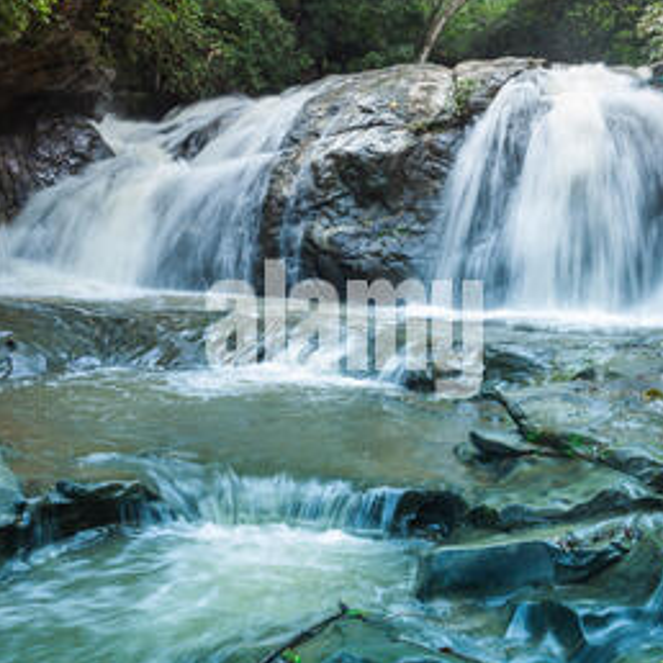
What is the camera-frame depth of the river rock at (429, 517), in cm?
325.0
